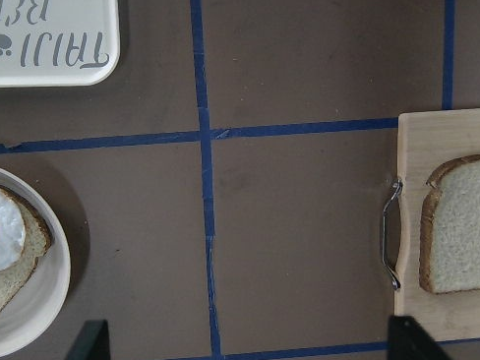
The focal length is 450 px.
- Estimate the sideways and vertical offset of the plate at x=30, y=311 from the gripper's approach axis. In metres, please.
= left by 0.193 and down by 0.116
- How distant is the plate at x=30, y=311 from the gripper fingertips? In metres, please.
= 0.362
